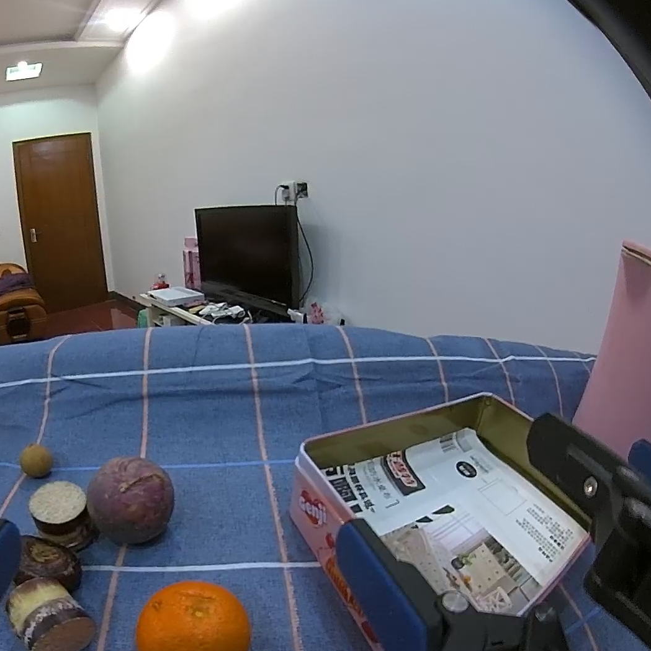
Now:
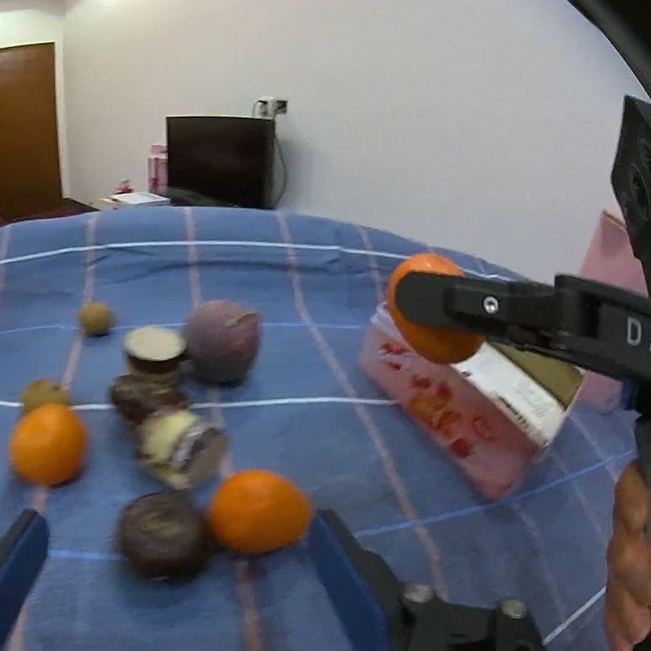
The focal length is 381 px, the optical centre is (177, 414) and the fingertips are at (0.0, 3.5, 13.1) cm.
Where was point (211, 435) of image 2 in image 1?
[69, 616]
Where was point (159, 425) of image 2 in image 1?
[23, 599]
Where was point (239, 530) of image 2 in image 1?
out of view
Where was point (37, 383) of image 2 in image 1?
out of view
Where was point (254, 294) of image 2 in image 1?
[207, 428]
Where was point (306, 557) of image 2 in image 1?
out of view
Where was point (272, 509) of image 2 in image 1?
out of view
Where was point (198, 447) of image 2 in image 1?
[49, 628]
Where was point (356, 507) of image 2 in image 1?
out of view
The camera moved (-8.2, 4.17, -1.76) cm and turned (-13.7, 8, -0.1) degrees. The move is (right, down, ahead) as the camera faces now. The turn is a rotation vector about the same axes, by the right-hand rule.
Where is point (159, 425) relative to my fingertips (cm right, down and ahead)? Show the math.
Match in image 1: (23, 599)
Lens distortion: too large to triangulate
Depth: about 16.6 cm
Right of the camera = (x - centre x) * depth / focal length = (159 - 177) * 16.6 / 381 = -0.8 cm
Down from the camera = (y - centre y) * depth / focal length = (425 - 414) * 16.6 / 381 = 0.5 cm
Offset = (right, down, depth) - fingertips = (-0.8, 0.5, 16.6) - (0.0, 3.5, 13.1) = (-0.8, -3.0, 3.5) cm
Would closing now pinch that exact spot? no
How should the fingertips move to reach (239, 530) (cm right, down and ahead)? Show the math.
Match in image 1: out of view, so can't triangulate
Depth: about 13.6 cm
Right of the camera: about 2.3 cm
Down from the camera: about 4.3 cm
Offset = (right, down, depth) - fingertips = (2.3, 4.3, 13.6) - (0.0, 3.5, 13.1) = (2.3, 0.8, 0.5) cm
Would closing now pinch that exact spot? maybe
